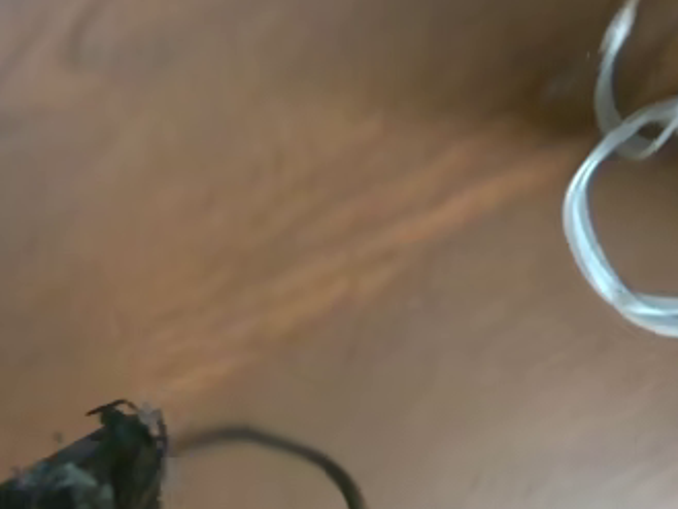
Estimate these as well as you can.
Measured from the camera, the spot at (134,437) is 3.9 in away.
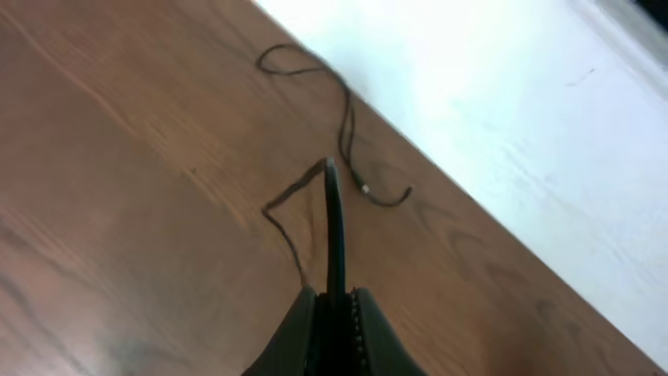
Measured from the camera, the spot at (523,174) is 23.4 in away.
